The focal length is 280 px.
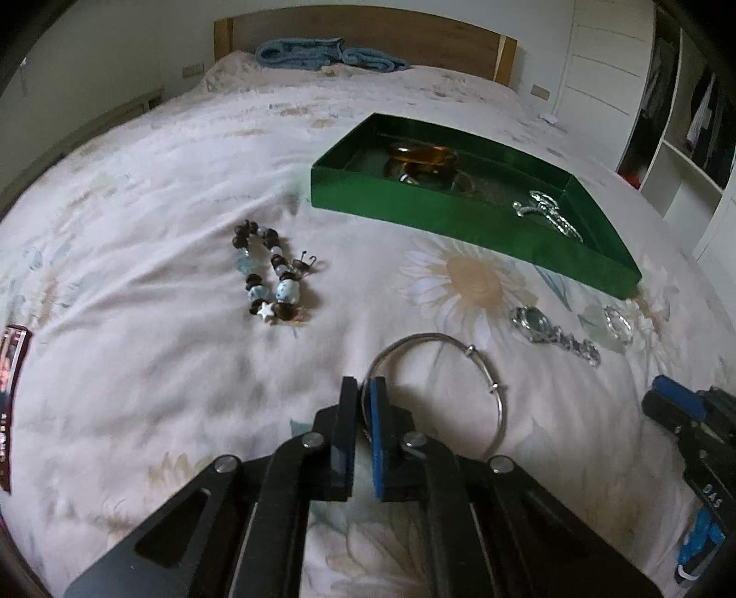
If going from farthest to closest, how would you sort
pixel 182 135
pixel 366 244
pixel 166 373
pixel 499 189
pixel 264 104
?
pixel 264 104, pixel 182 135, pixel 499 189, pixel 366 244, pixel 166 373

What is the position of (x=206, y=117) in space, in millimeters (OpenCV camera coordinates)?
(-345, -417, 438)

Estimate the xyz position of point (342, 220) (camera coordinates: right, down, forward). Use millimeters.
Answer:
(-16, -64, 195)

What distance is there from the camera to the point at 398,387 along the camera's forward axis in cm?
12.5

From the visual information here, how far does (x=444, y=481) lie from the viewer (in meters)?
0.056

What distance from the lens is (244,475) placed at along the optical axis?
6.1 centimetres

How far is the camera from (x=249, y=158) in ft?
0.849

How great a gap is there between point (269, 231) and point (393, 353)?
0.366 ft

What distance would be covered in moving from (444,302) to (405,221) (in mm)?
73

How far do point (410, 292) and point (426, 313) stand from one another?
0.016 m

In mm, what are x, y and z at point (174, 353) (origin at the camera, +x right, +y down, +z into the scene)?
(-97, 23, 120)

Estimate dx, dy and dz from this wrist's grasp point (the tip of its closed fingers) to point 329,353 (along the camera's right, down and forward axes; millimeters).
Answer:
(-16, -14, 1)

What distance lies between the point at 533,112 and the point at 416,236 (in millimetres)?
1441

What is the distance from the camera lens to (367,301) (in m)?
0.152

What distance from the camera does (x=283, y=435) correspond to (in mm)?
107

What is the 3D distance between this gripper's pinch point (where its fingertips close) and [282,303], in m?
0.057

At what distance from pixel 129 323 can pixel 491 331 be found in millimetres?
211

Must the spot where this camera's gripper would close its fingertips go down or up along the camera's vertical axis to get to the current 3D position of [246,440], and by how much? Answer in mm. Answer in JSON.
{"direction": "down", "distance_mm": 20}

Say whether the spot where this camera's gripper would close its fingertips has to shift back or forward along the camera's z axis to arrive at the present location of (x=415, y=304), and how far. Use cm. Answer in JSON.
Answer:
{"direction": "forward", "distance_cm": 2.3}

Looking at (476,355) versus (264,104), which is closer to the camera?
(476,355)

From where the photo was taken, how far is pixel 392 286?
0.523 feet

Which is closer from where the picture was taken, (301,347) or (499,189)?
(301,347)

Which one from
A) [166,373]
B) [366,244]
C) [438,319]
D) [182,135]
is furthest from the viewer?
[182,135]

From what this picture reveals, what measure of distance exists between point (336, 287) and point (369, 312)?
2.5 cm

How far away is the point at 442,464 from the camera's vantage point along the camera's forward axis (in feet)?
0.206

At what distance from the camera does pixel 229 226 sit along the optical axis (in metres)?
0.179
